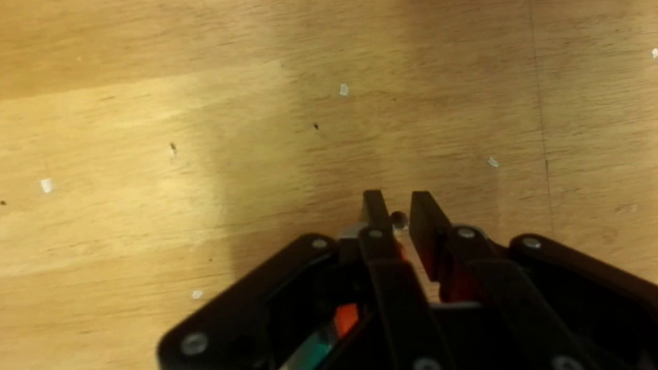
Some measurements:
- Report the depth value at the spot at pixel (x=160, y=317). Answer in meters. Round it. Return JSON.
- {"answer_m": 0.18}
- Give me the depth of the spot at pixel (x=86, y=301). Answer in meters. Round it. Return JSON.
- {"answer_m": 0.18}
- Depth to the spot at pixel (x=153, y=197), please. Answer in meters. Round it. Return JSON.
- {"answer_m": 0.18}
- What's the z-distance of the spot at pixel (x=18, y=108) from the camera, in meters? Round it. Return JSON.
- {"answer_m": 0.17}
